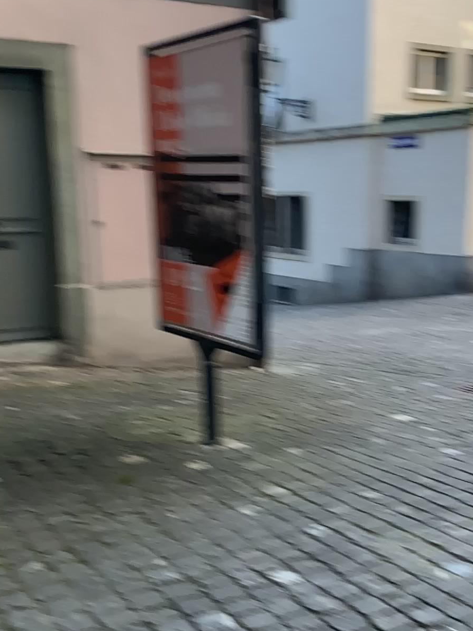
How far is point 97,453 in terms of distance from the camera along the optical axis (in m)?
3.86

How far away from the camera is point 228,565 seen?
8.85ft

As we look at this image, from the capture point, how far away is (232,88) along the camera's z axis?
13.9ft

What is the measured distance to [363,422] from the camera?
4.65 m

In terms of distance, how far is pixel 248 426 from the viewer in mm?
4473

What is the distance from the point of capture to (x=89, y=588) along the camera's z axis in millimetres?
2517

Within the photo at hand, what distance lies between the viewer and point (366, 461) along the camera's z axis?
3.89 metres

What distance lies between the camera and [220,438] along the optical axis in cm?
421

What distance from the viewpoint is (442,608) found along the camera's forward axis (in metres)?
2.43
